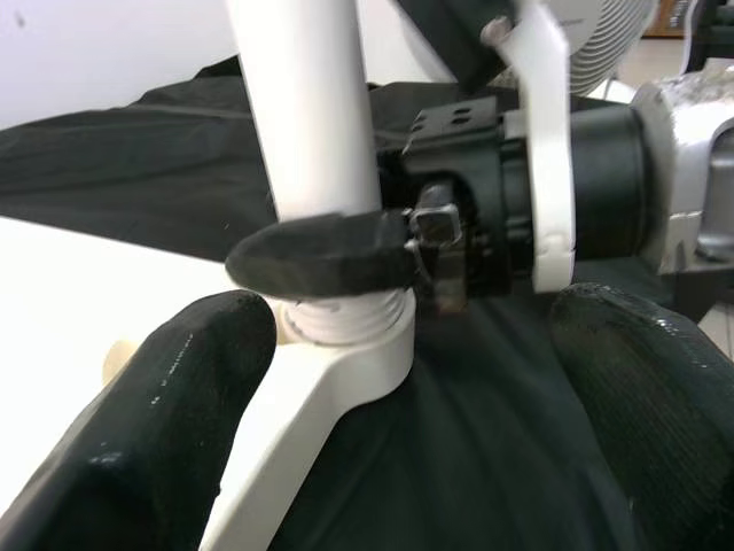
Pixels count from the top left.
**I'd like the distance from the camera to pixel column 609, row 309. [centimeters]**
around 8.1 cm

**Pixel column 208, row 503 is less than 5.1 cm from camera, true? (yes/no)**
no

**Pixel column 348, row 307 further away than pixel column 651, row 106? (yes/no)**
yes

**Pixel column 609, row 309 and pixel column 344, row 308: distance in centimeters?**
around 9.9 cm

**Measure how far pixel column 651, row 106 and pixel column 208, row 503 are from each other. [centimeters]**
around 13.9 cm

